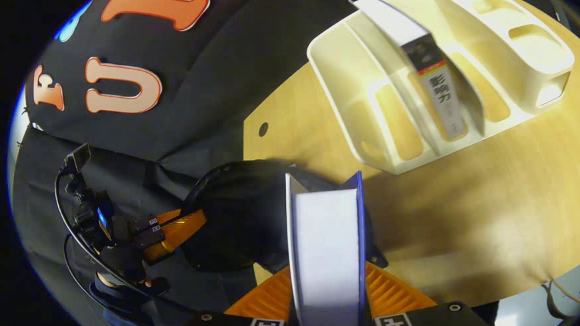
the camera and pixel (312, 152) less than 20 cm apart?
A: No B: Yes
Answer:
A: No
Which sits in front relative to the camera, pixel (377, 48) or pixel (377, 299)?
A: pixel (377, 299) B: pixel (377, 48)
Answer:
A: pixel (377, 299)
how far between pixel (270, 305) and pixel (377, 74)
A: 20.6 cm B: 43.6 cm C: 92.1 cm
Answer:
B: 43.6 cm
Compute the depth of pixel (270, 305) in camera coordinates.
A: 2.4 cm B: 8.6 cm C: 5.6 cm D: 3.7 cm
Answer:
B: 8.6 cm
